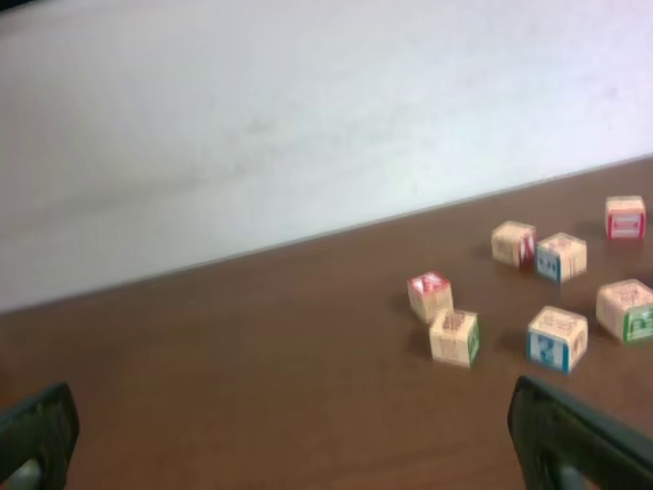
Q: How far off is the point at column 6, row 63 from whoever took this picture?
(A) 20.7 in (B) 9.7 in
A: (A)
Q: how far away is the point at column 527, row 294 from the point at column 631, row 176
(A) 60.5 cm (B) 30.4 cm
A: (B)
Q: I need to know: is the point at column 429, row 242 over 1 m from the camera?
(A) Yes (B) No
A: (B)
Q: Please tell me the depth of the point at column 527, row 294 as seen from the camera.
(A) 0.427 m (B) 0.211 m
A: (A)
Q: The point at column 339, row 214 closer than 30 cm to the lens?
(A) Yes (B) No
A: (B)
